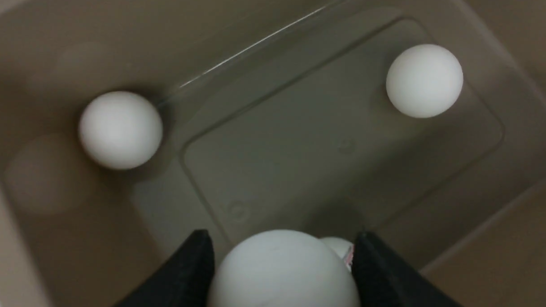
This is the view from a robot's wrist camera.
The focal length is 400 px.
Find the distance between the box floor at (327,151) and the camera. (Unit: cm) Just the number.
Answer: 24.1
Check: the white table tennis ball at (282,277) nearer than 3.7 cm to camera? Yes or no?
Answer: no
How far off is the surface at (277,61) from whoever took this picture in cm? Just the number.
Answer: 25.4
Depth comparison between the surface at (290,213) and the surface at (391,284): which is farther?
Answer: surface at (290,213)
